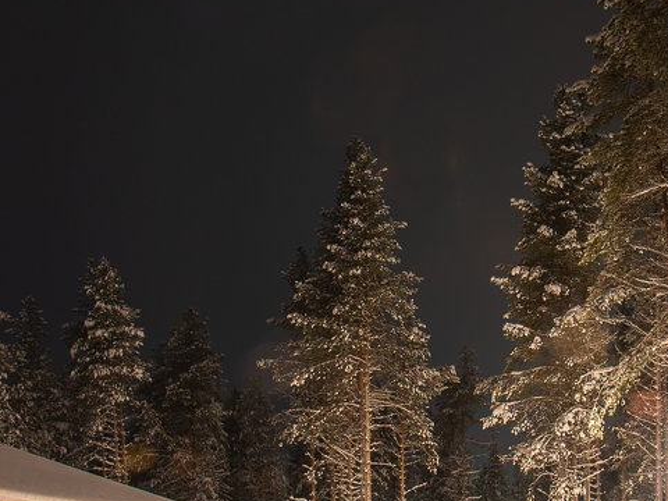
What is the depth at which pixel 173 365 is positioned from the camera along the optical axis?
51441 millimetres

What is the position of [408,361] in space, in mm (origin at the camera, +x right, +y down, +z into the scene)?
(2599, 3764, 39479)

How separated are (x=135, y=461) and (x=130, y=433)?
481cm

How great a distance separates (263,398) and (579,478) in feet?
121

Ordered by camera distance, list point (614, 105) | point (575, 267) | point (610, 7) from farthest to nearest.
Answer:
point (575, 267) → point (614, 105) → point (610, 7)

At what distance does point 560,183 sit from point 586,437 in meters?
7.90

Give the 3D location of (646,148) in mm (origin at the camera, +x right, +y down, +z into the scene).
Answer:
(5885, -1913, 20968)

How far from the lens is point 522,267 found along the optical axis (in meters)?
34.2

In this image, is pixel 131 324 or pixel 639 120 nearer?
pixel 639 120

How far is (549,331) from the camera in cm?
3399

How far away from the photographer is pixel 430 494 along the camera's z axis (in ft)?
250

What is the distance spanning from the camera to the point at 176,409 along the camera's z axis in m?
50.5

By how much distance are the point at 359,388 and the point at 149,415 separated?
14.6 meters

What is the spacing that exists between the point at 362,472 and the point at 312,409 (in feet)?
9.54

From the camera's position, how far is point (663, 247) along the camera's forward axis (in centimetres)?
2562

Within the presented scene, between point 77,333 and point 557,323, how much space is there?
885 inches

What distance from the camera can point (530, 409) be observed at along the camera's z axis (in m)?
34.0

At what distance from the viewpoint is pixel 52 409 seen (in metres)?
52.4

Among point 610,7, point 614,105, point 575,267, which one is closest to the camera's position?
point 610,7

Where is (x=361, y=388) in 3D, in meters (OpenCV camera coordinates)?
(0.96, 4.52, 38.23)

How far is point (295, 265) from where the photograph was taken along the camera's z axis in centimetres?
4898

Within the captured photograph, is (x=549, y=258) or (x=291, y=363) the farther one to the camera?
(x=291, y=363)

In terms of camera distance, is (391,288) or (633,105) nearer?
(633,105)
